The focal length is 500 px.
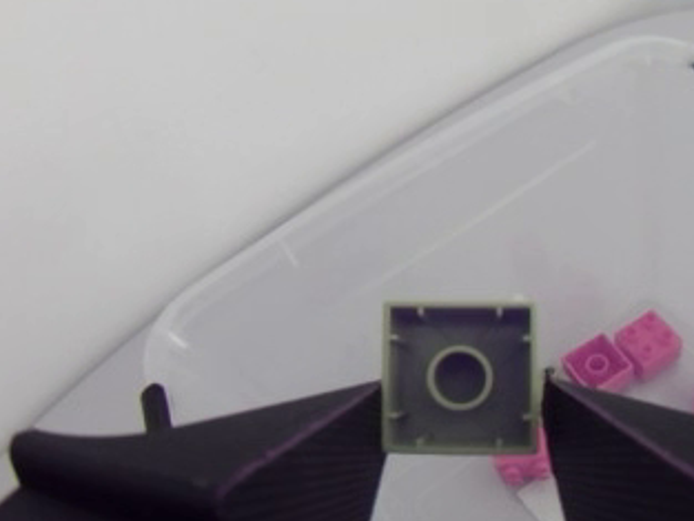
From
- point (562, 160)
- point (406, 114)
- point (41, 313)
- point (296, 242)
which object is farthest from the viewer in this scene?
point (406, 114)

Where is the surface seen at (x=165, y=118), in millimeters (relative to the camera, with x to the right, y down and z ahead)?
(-174, -128, 436)

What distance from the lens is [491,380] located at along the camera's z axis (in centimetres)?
9.6

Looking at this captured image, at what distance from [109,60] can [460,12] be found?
377 mm

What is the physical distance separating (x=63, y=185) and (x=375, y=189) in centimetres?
35.8

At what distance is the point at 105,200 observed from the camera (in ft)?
1.456

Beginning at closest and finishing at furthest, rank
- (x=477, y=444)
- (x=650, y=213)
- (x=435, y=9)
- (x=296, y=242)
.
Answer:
(x=477, y=444) < (x=296, y=242) < (x=650, y=213) < (x=435, y=9)

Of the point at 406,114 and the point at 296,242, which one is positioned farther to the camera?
the point at 406,114

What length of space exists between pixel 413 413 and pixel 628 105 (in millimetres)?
207

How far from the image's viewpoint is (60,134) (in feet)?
1.292

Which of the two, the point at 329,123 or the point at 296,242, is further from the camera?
the point at 329,123

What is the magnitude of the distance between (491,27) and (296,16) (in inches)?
9.75

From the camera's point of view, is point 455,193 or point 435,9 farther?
point 435,9

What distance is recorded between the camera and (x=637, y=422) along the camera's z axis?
0.059m

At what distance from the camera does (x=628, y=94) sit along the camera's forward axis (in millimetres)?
215

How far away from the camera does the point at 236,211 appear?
1.690 feet

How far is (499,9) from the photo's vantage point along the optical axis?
20.94 inches

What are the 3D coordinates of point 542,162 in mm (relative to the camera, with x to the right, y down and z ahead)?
(89, -46, 218)

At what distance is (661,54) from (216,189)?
0.412 metres

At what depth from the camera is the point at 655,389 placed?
0.251 meters

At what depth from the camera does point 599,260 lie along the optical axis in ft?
0.871

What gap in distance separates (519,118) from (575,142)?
0.122 feet

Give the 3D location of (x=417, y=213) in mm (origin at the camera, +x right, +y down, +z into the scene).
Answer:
(30, -20, 209)
